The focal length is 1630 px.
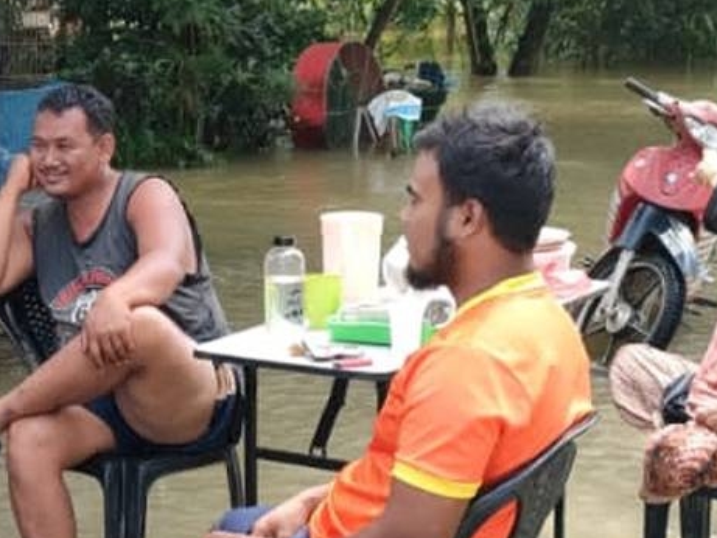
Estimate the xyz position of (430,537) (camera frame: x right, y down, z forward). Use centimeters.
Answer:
(11, 43, 260)

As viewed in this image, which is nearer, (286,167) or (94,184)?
(94,184)

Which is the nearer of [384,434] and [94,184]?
[384,434]

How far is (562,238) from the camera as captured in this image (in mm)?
5085

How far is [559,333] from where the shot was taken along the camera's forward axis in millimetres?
2737

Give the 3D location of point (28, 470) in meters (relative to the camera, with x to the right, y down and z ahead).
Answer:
(-0.83, 0.51, 4.03)

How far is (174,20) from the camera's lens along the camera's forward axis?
40.4 feet

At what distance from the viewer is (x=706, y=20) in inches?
914

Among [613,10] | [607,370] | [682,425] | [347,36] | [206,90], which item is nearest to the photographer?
[682,425]

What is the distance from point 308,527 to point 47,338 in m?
1.85

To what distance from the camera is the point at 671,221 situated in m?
7.12

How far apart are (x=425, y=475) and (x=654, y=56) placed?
2265 centimetres

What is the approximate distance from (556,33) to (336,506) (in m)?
22.6

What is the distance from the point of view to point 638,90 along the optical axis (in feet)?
24.2

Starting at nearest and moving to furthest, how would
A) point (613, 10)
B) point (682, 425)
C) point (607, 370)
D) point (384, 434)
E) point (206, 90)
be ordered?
point (384, 434)
point (682, 425)
point (607, 370)
point (206, 90)
point (613, 10)

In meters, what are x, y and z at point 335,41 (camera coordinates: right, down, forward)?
(-0.22, -2.09, 14.93)

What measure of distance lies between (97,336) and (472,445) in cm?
159

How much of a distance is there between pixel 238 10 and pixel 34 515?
972 cm

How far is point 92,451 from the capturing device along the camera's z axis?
4131 millimetres

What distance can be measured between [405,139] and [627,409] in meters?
9.99

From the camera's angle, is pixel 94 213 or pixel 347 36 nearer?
pixel 94 213

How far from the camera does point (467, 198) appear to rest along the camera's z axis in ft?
9.04

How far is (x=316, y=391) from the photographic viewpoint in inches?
265
